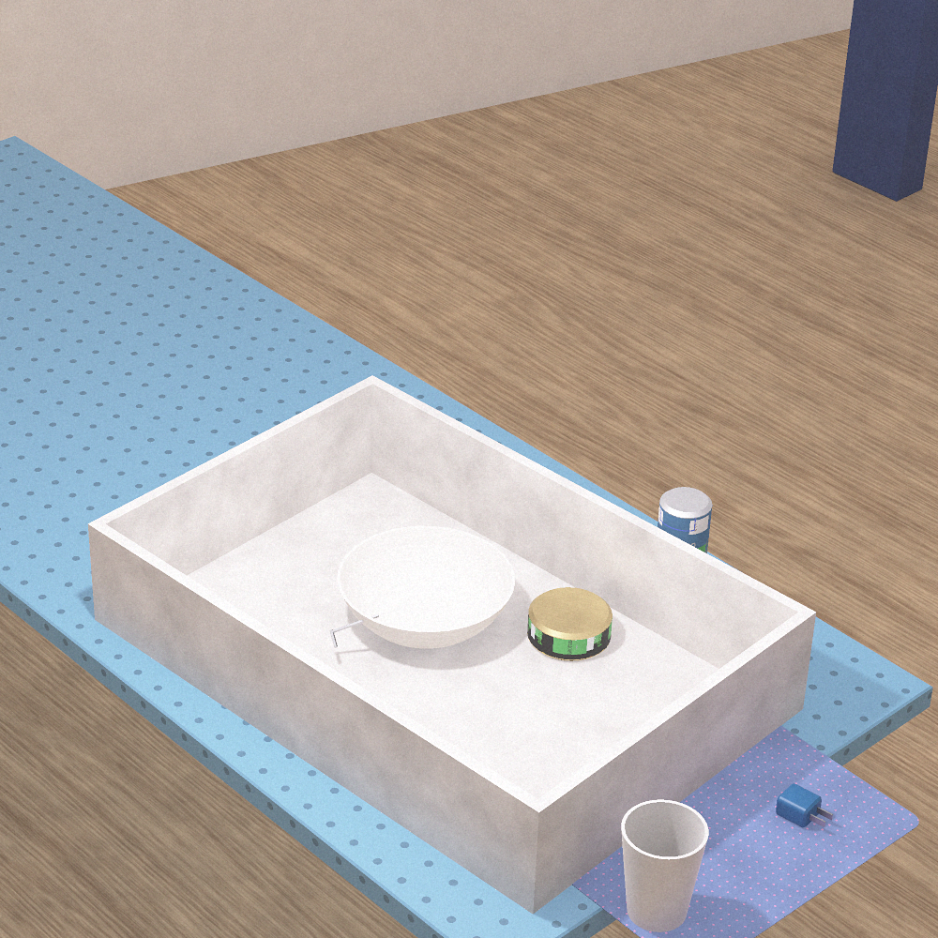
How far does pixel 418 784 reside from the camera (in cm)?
218.8

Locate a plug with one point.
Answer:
(801, 807)

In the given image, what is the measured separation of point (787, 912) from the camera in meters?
2.155

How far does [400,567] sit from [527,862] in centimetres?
48.7

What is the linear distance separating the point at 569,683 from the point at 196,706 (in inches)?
14.52

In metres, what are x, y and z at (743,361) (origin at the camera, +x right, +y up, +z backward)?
(0.464, 0.182, -4.101)

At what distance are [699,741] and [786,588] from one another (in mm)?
1348

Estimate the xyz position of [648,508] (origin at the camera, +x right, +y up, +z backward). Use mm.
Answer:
(276, -61, -3732)

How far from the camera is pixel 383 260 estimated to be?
4355 mm

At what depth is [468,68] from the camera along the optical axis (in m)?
4.820

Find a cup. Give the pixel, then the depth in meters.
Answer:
(661, 862), 2.069 meters

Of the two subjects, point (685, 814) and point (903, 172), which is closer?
point (685, 814)

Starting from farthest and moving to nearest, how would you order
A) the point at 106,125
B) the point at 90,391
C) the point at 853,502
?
the point at 106,125
the point at 853,502
the point at 90,391

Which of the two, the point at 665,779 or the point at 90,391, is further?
the point at 90,391

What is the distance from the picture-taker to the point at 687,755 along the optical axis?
2.244m

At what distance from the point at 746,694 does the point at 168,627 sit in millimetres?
568

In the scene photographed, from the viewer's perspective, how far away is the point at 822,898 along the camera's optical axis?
3.036 meters

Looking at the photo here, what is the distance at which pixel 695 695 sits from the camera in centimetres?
221.5

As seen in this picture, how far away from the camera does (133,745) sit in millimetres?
3239
